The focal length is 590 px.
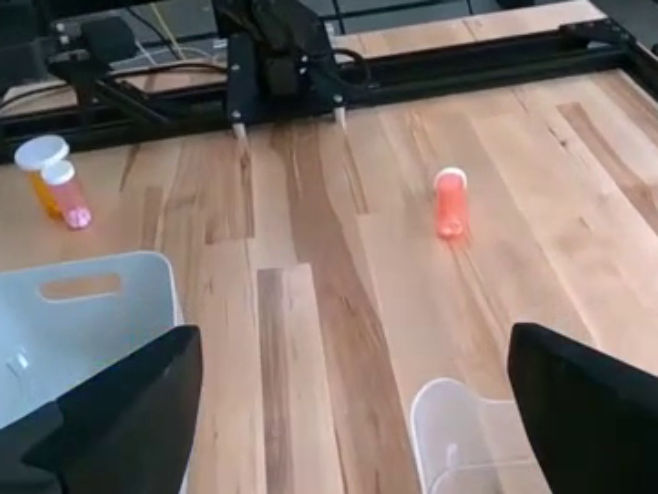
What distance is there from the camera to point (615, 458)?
0.076m

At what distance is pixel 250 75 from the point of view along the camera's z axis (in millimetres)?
647

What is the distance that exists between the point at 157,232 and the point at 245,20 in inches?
8.68

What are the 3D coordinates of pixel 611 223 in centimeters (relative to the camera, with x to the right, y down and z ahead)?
(22.3, -1.9, 47.4)

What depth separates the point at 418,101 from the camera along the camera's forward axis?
63.5 centimetres

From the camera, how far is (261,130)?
0.622 meters

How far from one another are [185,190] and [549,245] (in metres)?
0.327

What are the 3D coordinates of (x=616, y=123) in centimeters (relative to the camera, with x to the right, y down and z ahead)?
(27.5, -11.9, 57.2)

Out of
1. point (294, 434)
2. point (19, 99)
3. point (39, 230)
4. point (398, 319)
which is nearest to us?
point (294, 434)

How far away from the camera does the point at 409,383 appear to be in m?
0.384

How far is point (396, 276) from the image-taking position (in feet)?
1.488

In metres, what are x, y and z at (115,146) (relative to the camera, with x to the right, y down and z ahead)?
(-0.230, -0.108, 0.627)

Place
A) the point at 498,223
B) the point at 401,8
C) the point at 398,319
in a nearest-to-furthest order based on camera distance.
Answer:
the point at 398,319 → the point at 498,223 → the point at 401,8

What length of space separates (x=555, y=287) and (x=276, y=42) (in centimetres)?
35.4

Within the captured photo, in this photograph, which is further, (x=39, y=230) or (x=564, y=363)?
(x=39, y=230)

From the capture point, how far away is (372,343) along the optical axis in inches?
16.13

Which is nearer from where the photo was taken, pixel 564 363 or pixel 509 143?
pixel 564 363

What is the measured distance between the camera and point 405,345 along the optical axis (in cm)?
40.6

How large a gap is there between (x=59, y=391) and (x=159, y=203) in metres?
0.204

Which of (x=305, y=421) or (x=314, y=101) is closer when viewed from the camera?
(x=305, y=421)

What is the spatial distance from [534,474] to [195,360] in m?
0.294

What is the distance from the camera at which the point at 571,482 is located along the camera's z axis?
8.6cm

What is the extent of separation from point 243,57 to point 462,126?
0.864 feet
